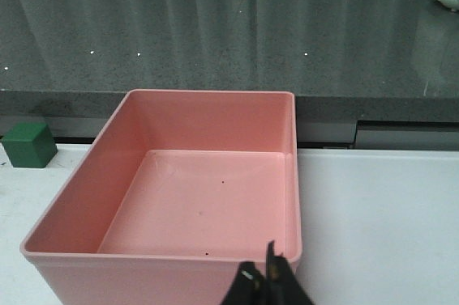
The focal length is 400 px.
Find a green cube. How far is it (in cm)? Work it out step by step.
Position in the image: (29, 146)
Edges: (19, 123), (40, 167)
Size in pixels = √((40 − 19)² + (167 − 123)²) = 49 px
Real size ≈ 7.6 cm
Depth = focal length × real size ÷ size in pixels = 400 × 7.6 ÷ 49 = 62.0 cm
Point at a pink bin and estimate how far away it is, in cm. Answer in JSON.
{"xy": [181, 192], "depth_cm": 54.8}
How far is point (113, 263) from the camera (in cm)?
33.6
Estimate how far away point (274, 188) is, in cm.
55.7
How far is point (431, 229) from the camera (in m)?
0.498
